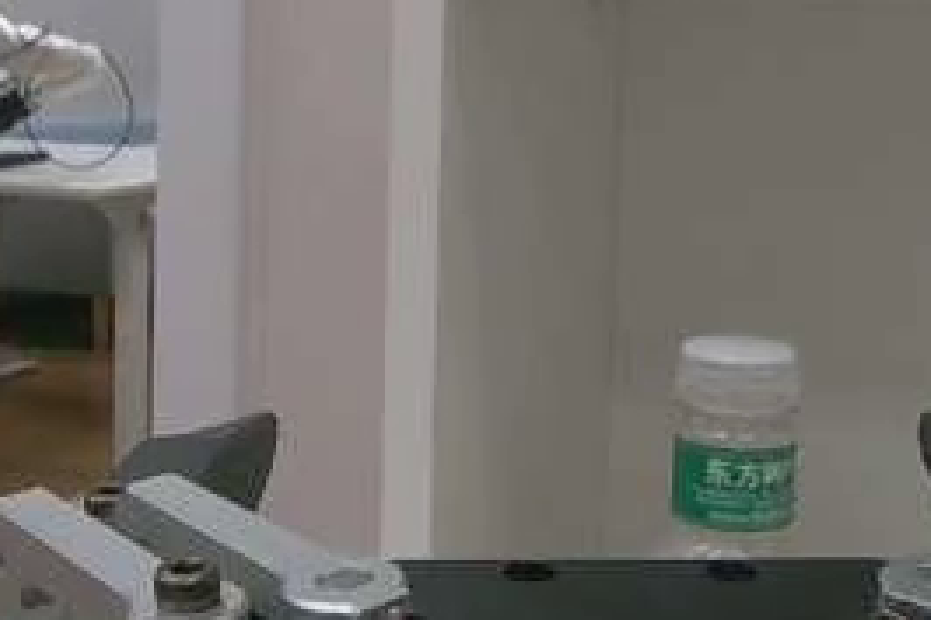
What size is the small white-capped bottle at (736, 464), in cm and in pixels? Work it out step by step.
Actual span ≈ 6.2 cm
Edge pixels: (736, 338), (736, 534)
Span in pixels = 534 - 338 = 196 px
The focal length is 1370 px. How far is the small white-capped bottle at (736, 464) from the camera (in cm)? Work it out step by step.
Distance = focal length × actual span / span in pixels = 1370 × 6.2 / 196 = 43.3 cm
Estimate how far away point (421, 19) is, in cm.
43.9
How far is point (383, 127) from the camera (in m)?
0.711
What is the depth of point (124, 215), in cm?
292.2
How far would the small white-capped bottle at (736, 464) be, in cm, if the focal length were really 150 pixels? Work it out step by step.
Distance = focal length × actual span / span in pixels = 150 × 6.2 / 196 = 4.7 cm
